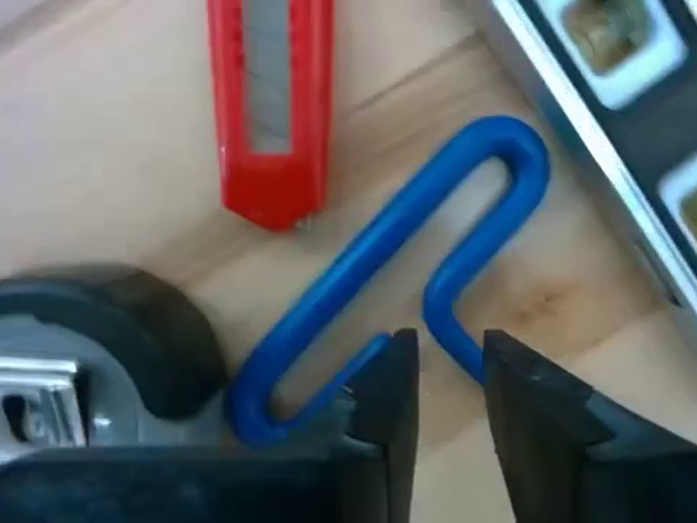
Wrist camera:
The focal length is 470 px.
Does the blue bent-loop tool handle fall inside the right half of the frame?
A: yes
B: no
A
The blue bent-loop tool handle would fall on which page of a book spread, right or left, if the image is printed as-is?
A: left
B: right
B
